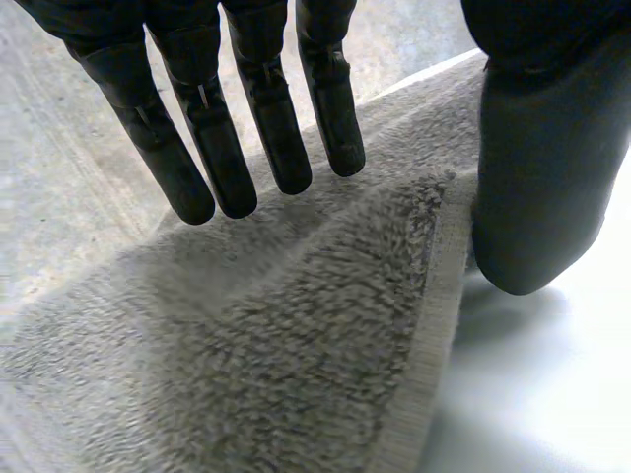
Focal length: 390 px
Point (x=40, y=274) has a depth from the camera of 46 cm.
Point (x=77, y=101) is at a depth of 48 cm.
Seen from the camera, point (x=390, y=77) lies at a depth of 83 cm.
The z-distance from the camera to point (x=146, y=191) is 53 cm.
